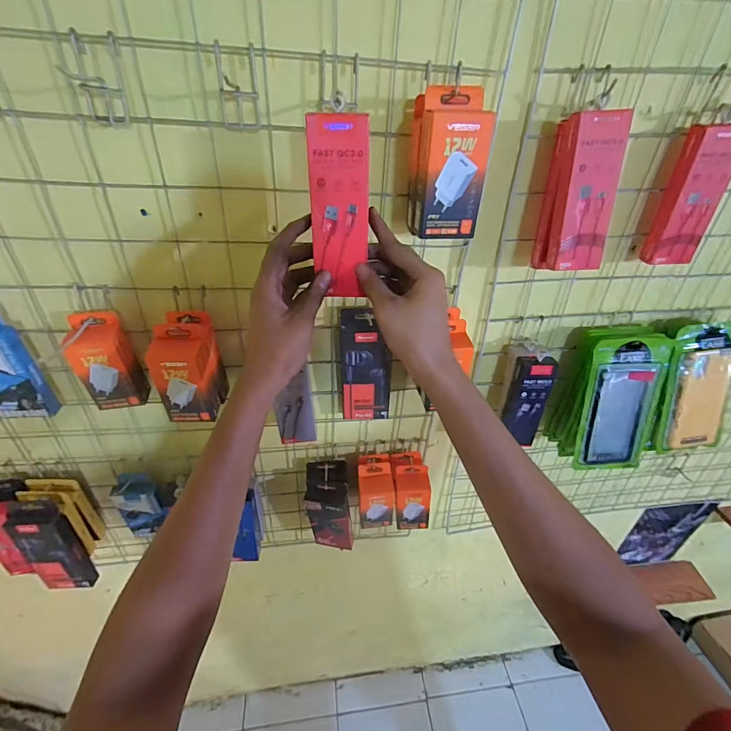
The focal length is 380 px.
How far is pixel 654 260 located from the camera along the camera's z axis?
0.488 metres

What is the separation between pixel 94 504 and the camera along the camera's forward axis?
2.124ft

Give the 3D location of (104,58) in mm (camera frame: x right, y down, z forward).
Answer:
(-231, -273, 336)

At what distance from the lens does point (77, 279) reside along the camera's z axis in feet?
1.456

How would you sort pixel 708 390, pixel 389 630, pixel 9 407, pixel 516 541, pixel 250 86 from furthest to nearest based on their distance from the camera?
pixel 389 630, pixel 708 390, pixel 9 407, pixel 250 86, pixel 516 541

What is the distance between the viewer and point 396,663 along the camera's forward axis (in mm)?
1254

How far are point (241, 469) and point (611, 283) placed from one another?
21.42 inches

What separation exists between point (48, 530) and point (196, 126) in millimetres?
583

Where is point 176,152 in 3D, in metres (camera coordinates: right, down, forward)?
(-0.189, -0.213, 0.379)

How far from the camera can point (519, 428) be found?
58.1 centimetres

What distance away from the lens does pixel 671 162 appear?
0.448 metres

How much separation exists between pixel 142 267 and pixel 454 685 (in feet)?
5.151

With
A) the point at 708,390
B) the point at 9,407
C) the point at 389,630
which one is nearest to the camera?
the point at 9,407

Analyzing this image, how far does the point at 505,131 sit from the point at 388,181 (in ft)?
0.469

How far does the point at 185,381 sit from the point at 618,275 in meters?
0.589

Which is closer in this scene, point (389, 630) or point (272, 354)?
point (272, 354)

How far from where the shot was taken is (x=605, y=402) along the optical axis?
22.00 inches

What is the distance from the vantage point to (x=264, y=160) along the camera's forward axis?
0.392m

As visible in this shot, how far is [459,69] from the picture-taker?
365 mm

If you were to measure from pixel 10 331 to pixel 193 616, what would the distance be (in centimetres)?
39.1

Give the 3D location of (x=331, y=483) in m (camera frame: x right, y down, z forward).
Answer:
(-0.056, 0.193, 0.622)

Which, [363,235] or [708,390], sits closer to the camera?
[363,235]
